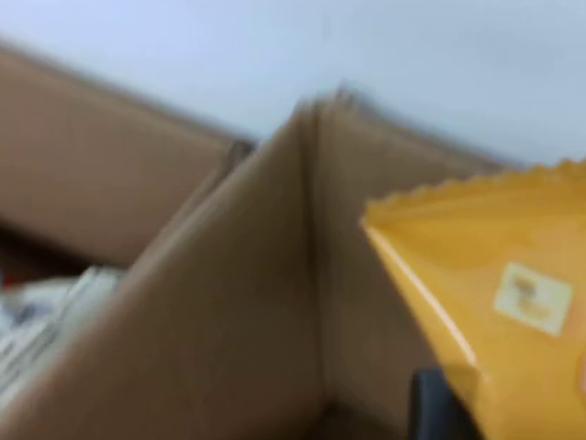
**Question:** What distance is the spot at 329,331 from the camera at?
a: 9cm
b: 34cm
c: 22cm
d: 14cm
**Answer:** b

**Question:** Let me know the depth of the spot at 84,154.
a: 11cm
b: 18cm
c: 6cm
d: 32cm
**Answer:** d

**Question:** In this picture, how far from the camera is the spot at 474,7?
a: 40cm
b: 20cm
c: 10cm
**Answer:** b

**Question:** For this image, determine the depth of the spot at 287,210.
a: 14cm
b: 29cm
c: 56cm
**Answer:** b

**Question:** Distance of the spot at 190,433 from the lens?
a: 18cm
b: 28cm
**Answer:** b

